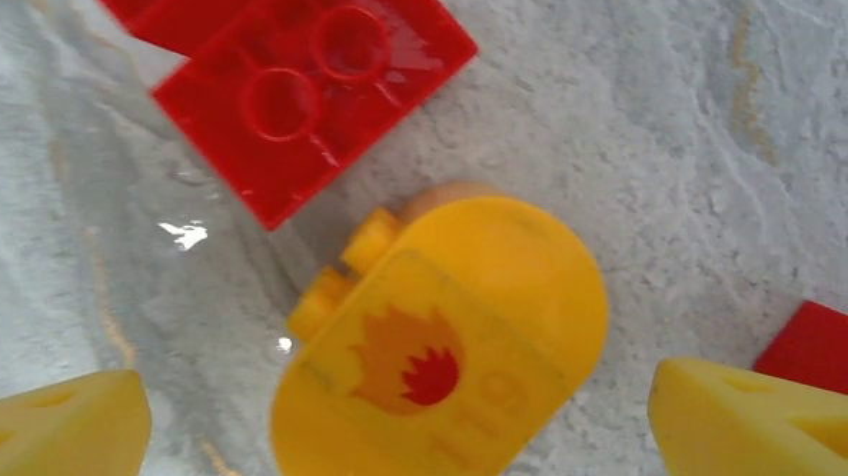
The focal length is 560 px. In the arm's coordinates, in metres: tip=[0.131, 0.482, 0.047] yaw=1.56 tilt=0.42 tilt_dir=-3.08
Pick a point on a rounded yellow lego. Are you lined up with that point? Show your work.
Rounded yellow lego: pixel (465, 329)
Spot straight below the gripper: (398, 390)
Error right in the image: about 0.011 m
Error up in the image: about 0.012 m
Image right, in the arm's axes = (cos(yaw), sin(yaw)) = (cos(1.56), sin(1.56)) = (0.011, 1.000)
Image up, in the arm's axes = (-sin(yaw), cos(yaw)) = (-1.000, 0.011)
Move = error right * image right + error up * image up = 0.011 * (0.011, 1.000) + 0.012 * (-1.000, 0.011) = (-0.012, 0.011) m
Target = tip + move = (0.131, 0.482) + (-0.012, 0.011) = (0.119, 0.493) m
Length of the move = sqrt((-0.012)^2 + 0.011^2) = 0.016 m
Lined up (within 0.02 m)? 0.016 < 0.02, so yes
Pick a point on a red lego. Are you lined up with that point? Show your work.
Red lego: pixel (808, 353)
Spot straight below the gripper: (398, 390)
Error right in the image: about 0.082 m
Error up in the image: about -0.001 m
Image right, in the arm's axes = (cos(yaw), sin(yaw)) = (cos(1.56), sin(1.56)) = (0.011, 1.000)
Image up, in the arm's axes = (-sin(yaw), cos(yaw)) = (-1.000, 0.011)
Move = error right * image right + error up * image up = 0.082 * (0.011, 1.000) + (-0.001) * (-1.000, 0.011) = (0.002, 0.082) m
Target = tip + move = (0.131, 0.482) + (0.002, 0.082) = (0.133, 0.564) m
Length of the move = sqrt(0.002^2 + 0.082^2) = 0.082 m
Lined up (within 0.02 m)? 0.082 >= 0.02, so no
